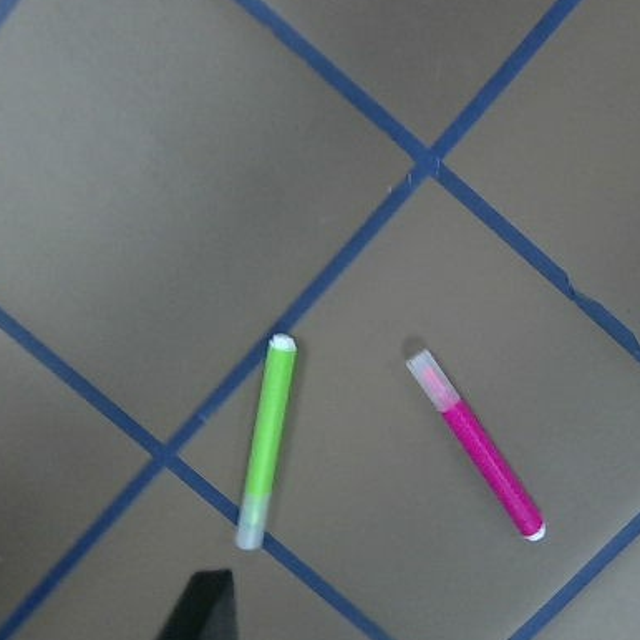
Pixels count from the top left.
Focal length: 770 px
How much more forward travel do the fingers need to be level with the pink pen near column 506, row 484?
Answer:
29cm
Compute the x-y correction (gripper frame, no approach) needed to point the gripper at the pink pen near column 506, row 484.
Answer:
Right: 4cm, down: 8cm
